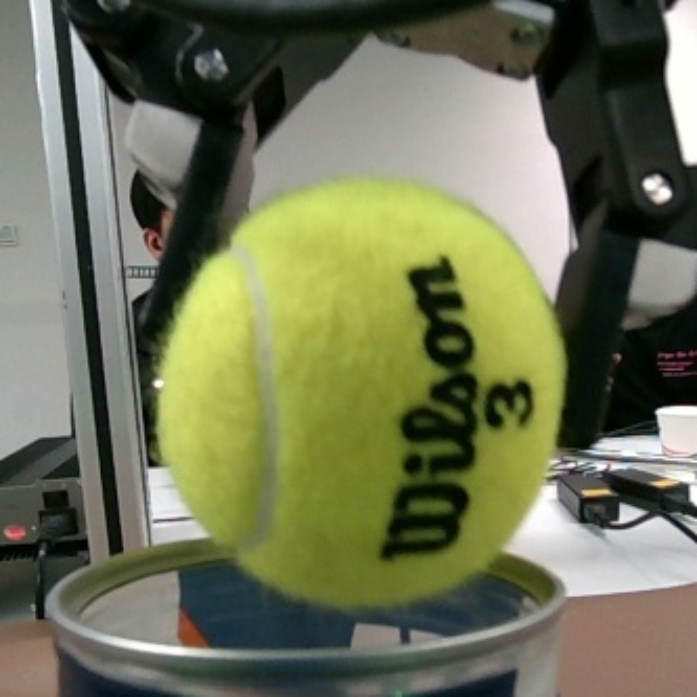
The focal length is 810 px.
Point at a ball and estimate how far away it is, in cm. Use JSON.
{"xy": [361, 371], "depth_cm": 8.1}
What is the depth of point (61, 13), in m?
0.507
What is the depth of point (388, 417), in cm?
8.4
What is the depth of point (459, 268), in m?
0.081
